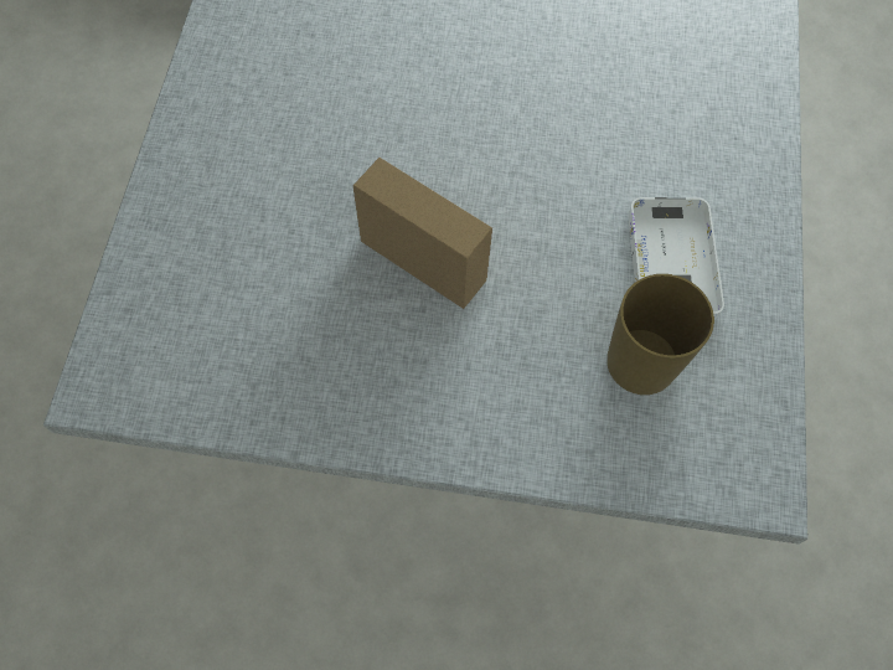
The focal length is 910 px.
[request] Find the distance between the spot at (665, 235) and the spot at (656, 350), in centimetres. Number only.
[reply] 16.0
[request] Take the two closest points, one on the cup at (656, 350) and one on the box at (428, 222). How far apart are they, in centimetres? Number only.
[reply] 15.9
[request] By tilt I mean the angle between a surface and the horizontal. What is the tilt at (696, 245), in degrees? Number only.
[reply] 0
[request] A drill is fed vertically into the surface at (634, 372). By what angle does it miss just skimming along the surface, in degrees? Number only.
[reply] 4
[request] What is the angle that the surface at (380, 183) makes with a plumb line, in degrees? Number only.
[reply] 90
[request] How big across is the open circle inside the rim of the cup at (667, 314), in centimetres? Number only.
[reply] 9.1
